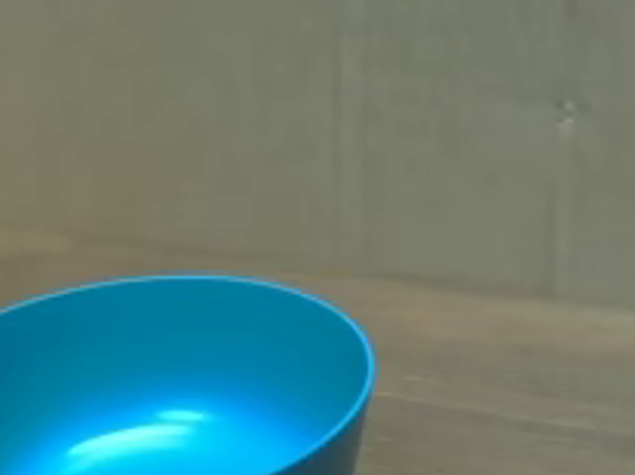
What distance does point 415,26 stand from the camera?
24.91 inches

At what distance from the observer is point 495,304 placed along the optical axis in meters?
0.638

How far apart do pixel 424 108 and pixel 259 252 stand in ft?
0.552

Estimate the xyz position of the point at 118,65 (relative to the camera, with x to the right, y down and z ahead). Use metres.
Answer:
(-0.145, -0.123, 0.735)

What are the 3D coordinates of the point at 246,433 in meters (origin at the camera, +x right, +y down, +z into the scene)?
(-0.029, 0.081, 0.402)

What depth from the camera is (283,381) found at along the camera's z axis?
0.396 m

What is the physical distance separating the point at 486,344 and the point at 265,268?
0.641 feet

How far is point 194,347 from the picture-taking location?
41.4 centimetres

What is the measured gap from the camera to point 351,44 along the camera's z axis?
65.4cm

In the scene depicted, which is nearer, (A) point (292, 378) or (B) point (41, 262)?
(A) point (292, 378)

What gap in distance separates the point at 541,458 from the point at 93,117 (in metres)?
0.447

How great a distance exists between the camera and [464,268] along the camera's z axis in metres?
0.664

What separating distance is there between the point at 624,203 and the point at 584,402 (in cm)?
15.0

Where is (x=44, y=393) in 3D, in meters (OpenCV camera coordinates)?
(-0.111, 0.064, 0.397)

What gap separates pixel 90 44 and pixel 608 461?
1.574 ft

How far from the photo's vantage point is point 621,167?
60.3 cm

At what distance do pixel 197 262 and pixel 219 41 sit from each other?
0.520 feet

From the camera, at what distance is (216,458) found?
1.313 feet

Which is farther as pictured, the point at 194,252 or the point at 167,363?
the point at 194,252

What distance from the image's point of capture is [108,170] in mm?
769
